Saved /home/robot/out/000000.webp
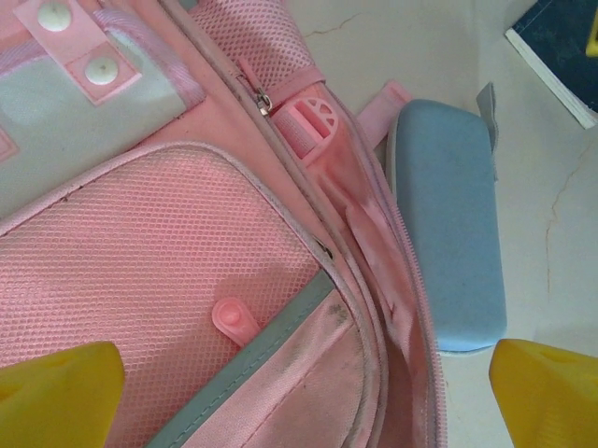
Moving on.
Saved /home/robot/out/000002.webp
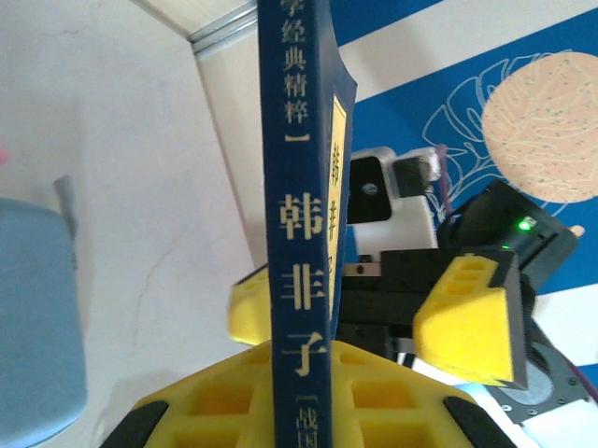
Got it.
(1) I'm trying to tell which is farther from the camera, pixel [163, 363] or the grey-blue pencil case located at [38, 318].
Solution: pixel [163, 363]
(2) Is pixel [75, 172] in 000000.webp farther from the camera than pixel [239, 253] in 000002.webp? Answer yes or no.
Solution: no
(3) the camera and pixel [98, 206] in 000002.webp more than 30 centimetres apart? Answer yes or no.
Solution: yes
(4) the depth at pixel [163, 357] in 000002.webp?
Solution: about 41.0 centimetres
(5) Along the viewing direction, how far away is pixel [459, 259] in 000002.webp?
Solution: about 17.3 centimetres
